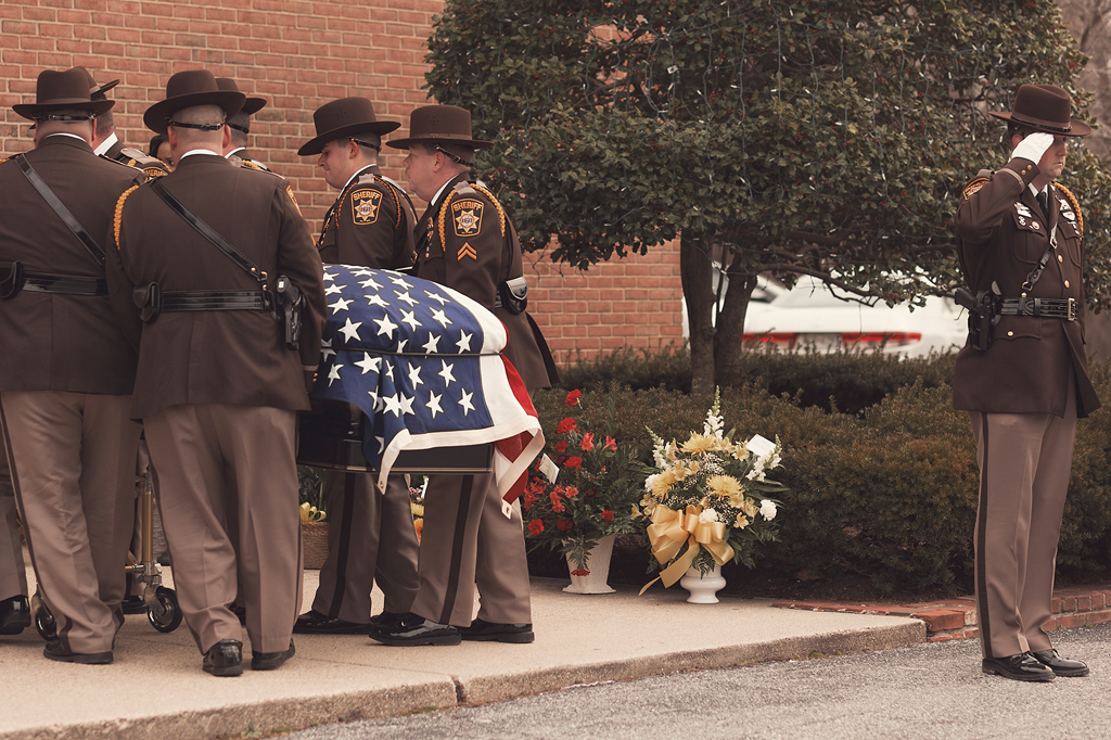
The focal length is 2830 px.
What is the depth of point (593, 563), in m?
14.118
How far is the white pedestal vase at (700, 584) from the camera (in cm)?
1351.8
